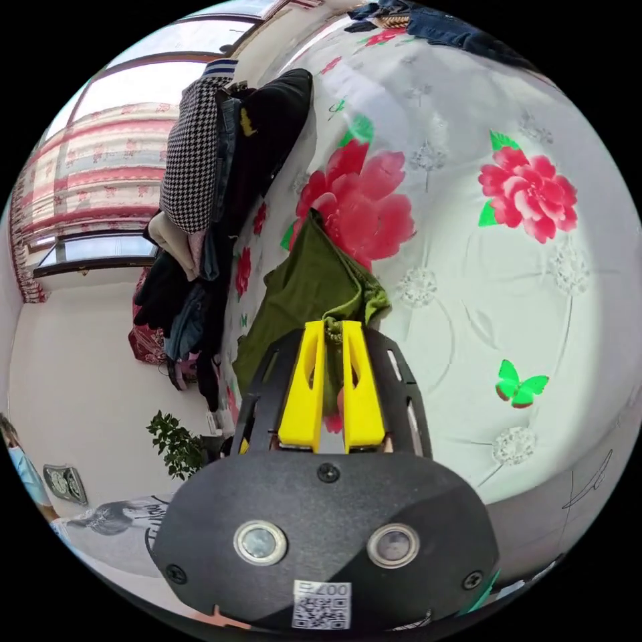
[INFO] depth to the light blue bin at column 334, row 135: Light blue bin not visible
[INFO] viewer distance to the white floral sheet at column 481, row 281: 102 mm
